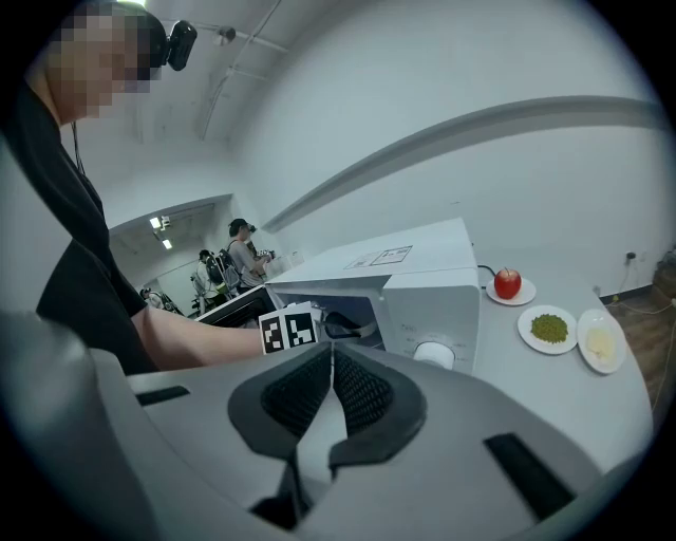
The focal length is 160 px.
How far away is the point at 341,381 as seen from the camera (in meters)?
0.092

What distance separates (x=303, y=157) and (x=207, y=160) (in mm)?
1799

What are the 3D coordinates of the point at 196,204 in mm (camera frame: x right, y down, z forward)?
(-2063, -924, 1819)

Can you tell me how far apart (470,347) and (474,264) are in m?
0.072

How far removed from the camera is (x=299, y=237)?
2.047 m

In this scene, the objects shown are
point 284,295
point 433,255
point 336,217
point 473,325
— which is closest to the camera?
point 473,325

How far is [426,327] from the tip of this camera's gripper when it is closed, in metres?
0.090

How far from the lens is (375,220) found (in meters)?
1.334

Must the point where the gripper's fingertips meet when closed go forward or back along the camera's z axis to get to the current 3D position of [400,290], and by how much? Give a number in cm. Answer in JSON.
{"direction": "forward", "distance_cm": 2.5}

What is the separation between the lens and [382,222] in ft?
4.264

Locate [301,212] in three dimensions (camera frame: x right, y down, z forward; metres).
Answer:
(-0.419, -0.646, 1.829)

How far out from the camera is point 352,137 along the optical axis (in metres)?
1.009

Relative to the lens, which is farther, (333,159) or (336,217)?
(336,217)

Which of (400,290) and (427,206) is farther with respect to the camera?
(427,206)

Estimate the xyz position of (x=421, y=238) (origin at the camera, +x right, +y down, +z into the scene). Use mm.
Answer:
(145, -49, 250)

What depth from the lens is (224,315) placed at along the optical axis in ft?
1.077

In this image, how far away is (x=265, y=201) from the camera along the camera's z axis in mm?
1979

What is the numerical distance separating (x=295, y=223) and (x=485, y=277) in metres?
1.960

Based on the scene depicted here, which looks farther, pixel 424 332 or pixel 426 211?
pixel 426 211

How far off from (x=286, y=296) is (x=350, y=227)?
1246 mm

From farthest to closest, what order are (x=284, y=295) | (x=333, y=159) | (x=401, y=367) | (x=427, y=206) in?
(x=333, y=159)
(x=427, y=206)
(x=284, y=295)
(x=401, y=367)

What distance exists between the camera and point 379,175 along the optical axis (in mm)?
1143

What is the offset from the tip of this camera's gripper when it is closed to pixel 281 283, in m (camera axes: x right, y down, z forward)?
(-0.117, -0.015, 0.240)

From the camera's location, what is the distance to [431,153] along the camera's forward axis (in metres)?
0.853

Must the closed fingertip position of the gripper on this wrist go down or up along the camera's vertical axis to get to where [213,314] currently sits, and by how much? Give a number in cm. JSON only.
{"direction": "down", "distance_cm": 5.8}

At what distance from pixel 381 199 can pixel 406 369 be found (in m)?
1.342

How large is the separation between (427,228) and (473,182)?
96.4cm
